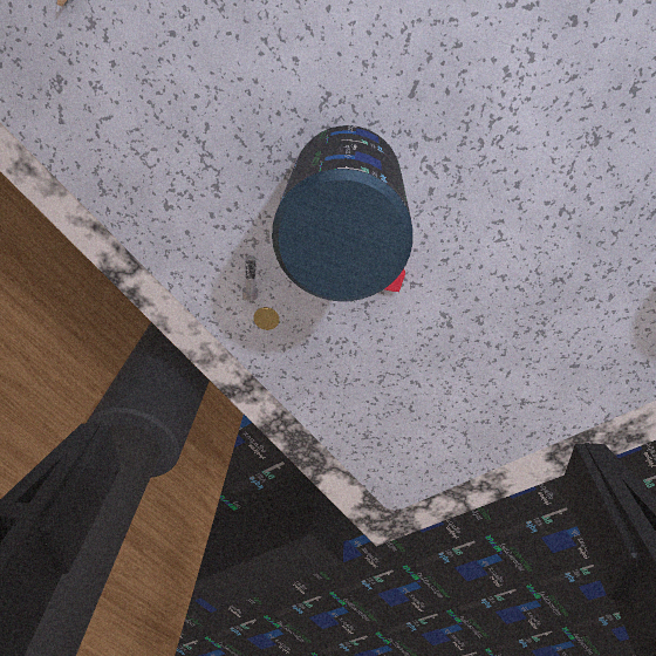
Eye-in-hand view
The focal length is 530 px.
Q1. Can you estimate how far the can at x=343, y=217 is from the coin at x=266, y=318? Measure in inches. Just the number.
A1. 7.0

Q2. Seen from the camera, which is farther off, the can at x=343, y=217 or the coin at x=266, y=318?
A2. coin

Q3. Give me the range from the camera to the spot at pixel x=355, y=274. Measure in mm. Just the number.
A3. 284

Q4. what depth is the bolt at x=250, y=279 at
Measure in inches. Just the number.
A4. 15.8

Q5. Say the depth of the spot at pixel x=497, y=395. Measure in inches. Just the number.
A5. 18.1

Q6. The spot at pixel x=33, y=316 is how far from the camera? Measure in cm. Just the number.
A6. 73.3

